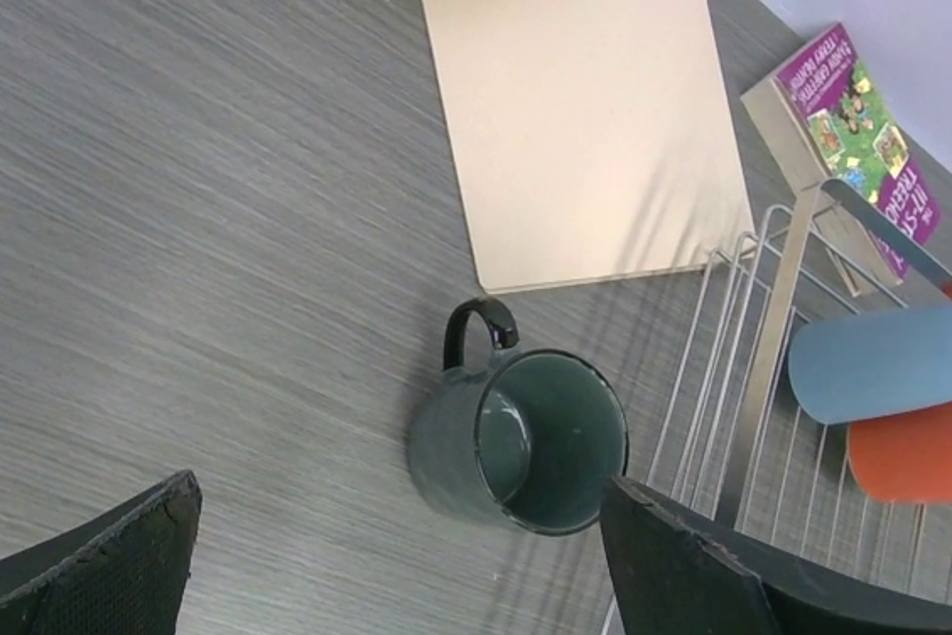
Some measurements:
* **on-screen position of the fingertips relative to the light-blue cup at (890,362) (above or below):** below
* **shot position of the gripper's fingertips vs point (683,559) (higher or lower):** higher
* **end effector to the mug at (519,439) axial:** 6 in
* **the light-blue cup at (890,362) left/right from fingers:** 12 in right
